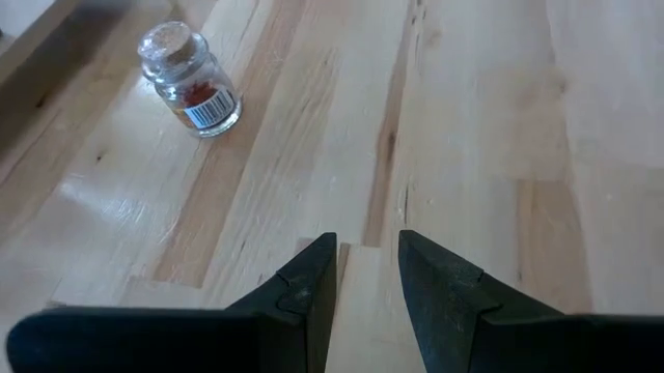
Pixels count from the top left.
the jar width across (mm) = 39
depth to the jar (mm) = 193
